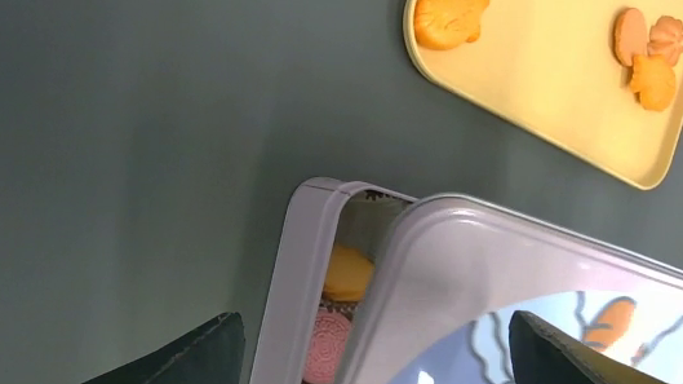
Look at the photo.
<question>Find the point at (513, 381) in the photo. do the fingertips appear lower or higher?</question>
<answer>Higher.</answer>
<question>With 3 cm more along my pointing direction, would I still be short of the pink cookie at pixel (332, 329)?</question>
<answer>Yes</answer>
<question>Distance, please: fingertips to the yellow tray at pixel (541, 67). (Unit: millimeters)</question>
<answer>Roughly 295 mm.</answer>
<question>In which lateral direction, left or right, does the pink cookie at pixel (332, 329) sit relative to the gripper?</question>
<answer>left</answer>
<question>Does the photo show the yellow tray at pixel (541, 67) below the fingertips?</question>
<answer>No.</answer>
